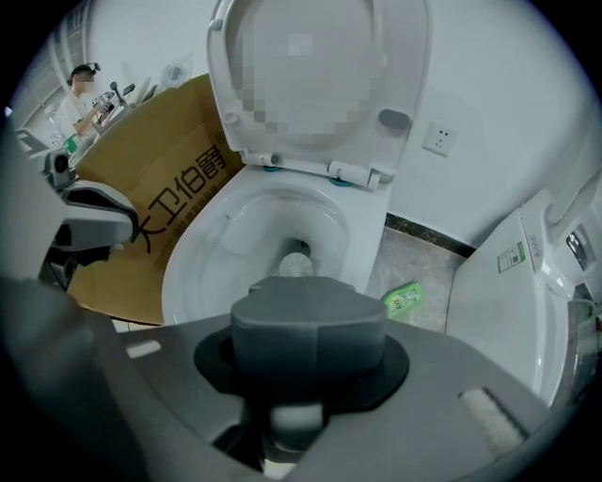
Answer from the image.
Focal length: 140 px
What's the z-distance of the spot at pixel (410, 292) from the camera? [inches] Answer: around 17.7 inches
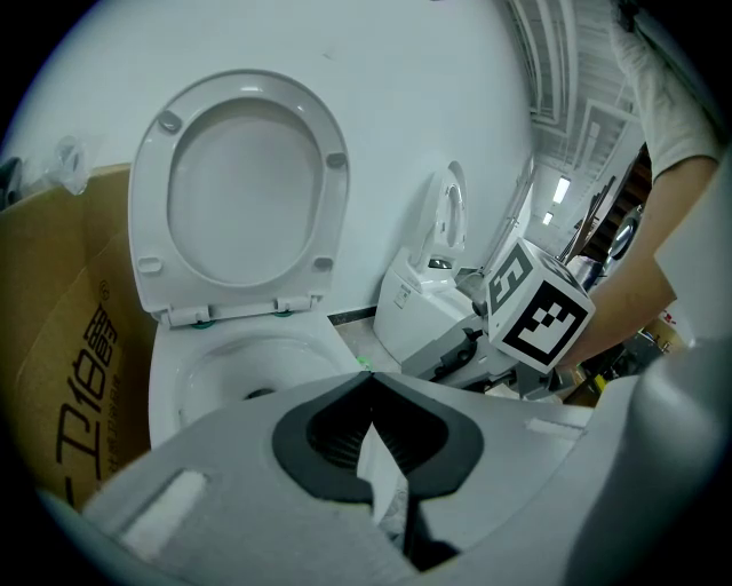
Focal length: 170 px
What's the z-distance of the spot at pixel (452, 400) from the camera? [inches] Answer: around 2.6 inches
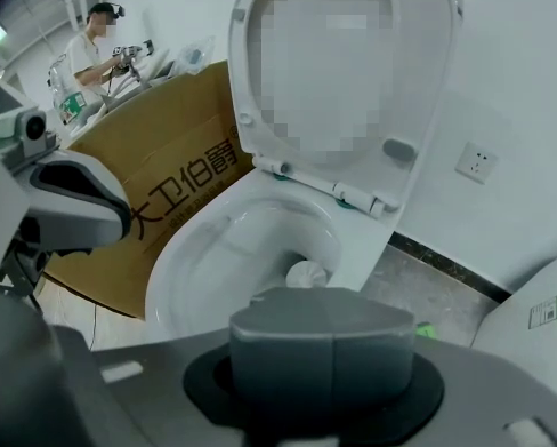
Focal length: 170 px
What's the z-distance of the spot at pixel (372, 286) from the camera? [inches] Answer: around 21.2 inches
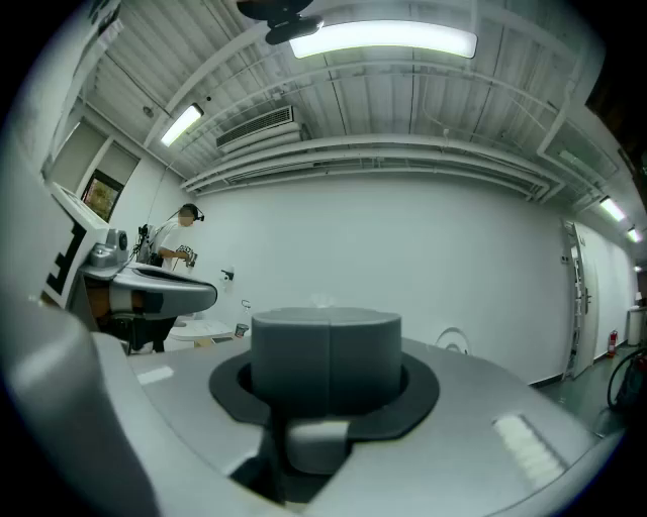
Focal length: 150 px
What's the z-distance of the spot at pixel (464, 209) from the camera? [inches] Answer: around 47.1 inches
